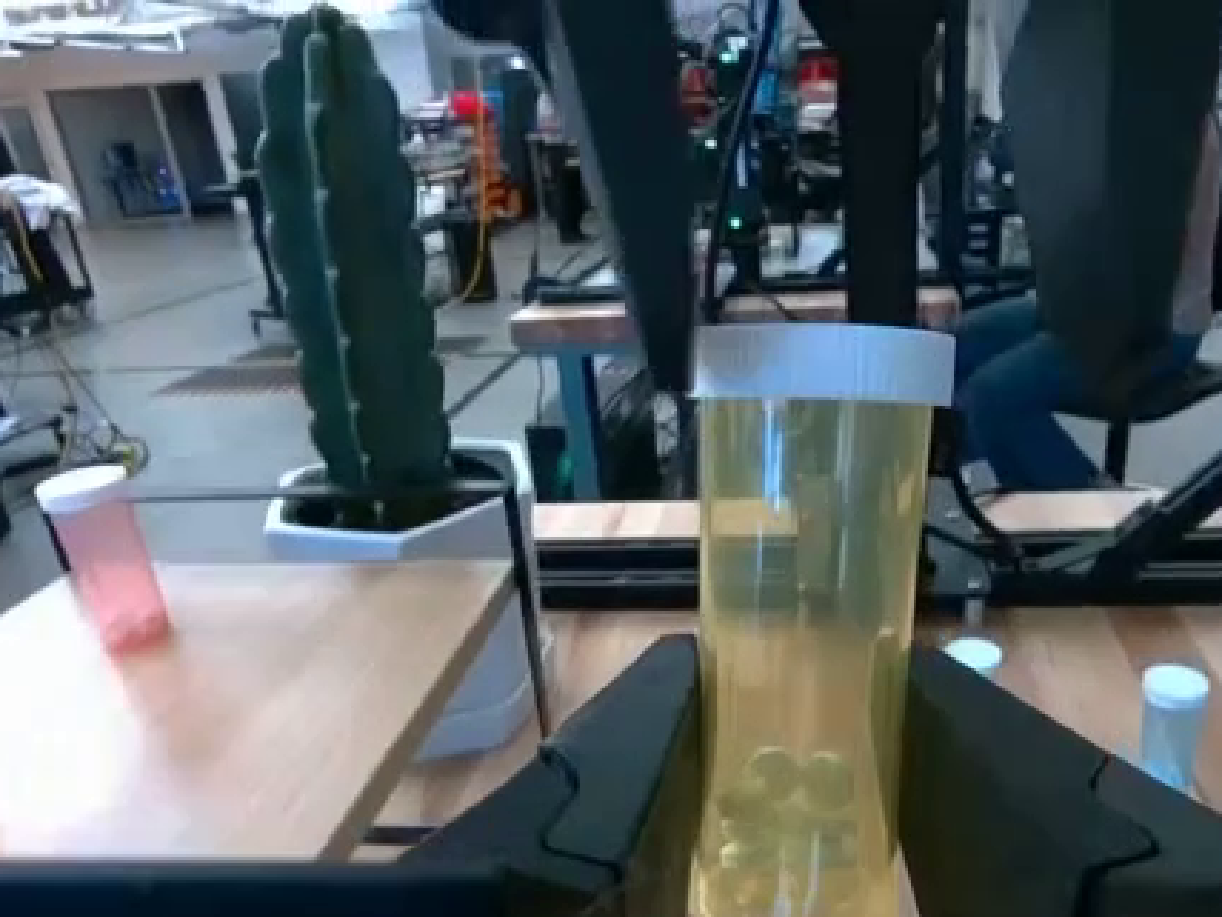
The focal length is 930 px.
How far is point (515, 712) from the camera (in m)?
0.500
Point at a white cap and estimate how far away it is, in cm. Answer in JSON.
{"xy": [84, 487], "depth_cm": 30.3}
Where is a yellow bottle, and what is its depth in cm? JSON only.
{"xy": [820, 395], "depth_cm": 9.2}
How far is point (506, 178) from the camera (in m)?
4.873
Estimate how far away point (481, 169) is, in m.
4.768
